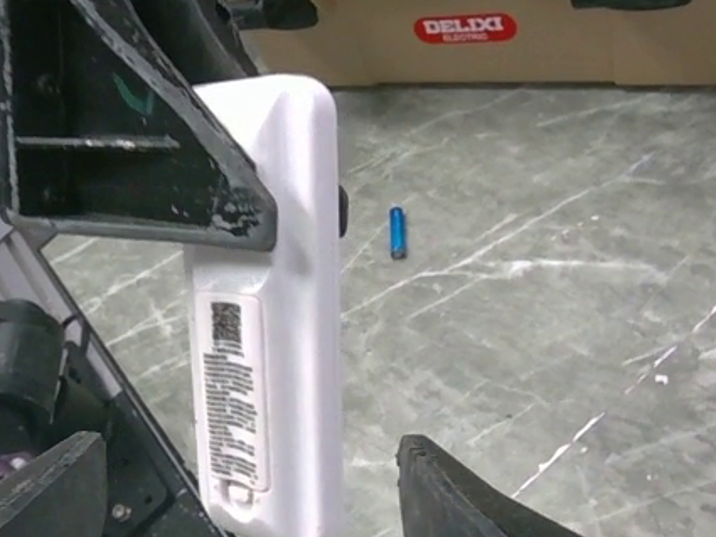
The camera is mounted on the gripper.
Q1. So is the small blue cylinder left of the fingers, or right of them?
A1. Right.

Q2. What is the remaining forward travel for the fingers to reach the small blue cylinder? A rough figure will do. Write numbers in words.
A2. Thirty-six centimetres.

